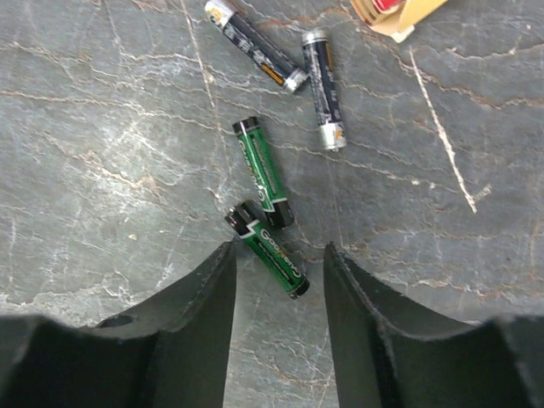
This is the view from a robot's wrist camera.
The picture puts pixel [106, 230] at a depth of 15.4 centimeters.
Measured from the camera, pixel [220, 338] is 10.4 centimeters away.
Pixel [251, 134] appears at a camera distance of 14.0 centimeters.
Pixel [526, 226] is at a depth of 15.1 centimeters.
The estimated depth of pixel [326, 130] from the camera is 13.9 centimeters.
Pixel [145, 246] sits 15.5 centimeters from the camera.
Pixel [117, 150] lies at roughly 14.8 centimeters from the camera.
